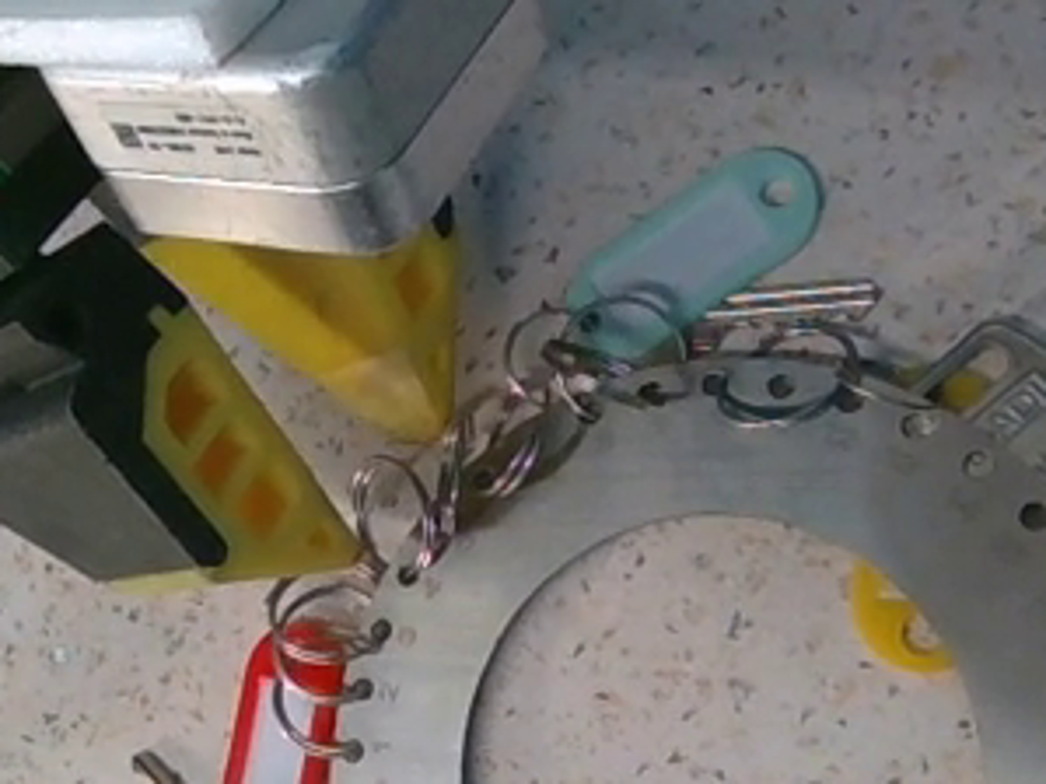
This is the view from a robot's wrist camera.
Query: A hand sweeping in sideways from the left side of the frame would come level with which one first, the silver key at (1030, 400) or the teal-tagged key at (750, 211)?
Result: the teal-tagged key
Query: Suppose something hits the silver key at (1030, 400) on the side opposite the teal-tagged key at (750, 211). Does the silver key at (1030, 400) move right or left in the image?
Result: left
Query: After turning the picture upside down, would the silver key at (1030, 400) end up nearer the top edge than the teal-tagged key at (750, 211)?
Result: yes
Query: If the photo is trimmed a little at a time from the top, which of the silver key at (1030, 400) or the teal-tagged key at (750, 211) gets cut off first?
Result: the teal-tagged key
